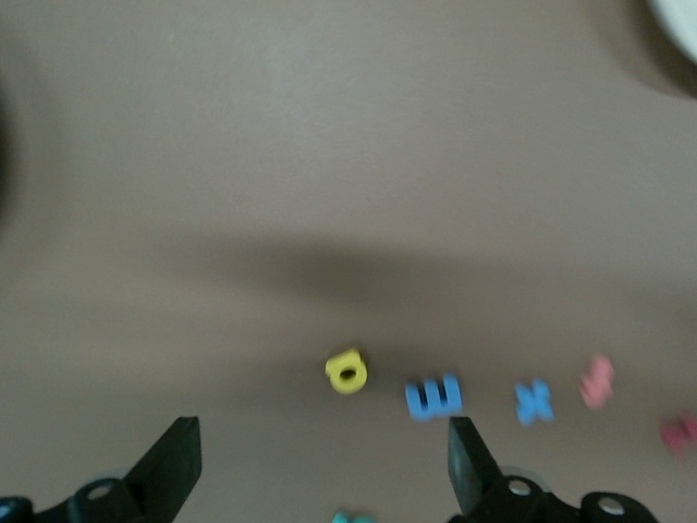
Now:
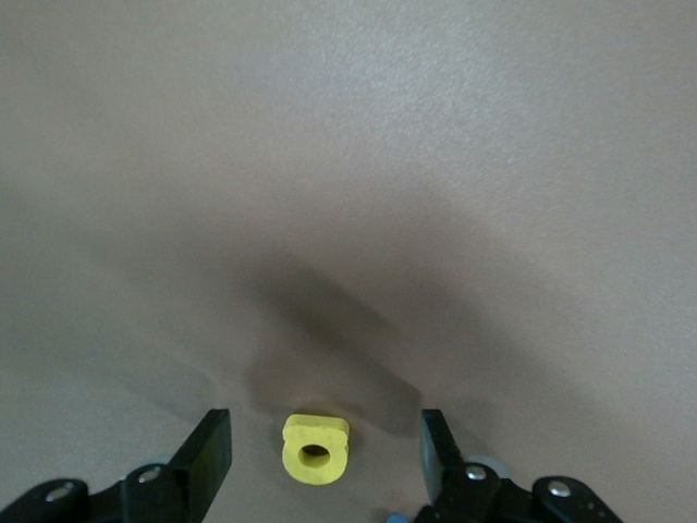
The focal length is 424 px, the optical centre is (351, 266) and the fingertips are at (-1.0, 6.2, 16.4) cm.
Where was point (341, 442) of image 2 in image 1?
[362, 365]
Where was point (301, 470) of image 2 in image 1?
[345, 386]
